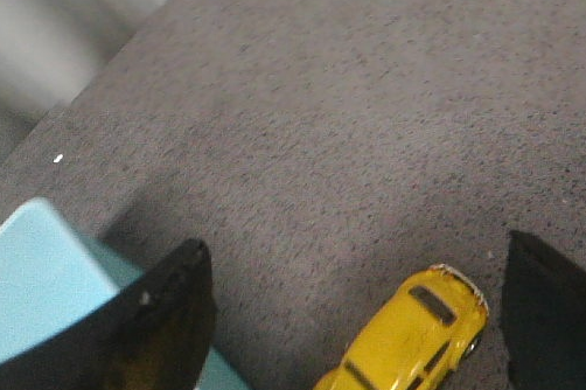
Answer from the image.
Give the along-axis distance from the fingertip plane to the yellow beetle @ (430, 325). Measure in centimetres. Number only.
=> 13.0
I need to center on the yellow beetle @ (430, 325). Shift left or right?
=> right
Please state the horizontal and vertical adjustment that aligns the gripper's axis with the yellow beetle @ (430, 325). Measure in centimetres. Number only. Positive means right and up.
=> (4.0, -10.8)
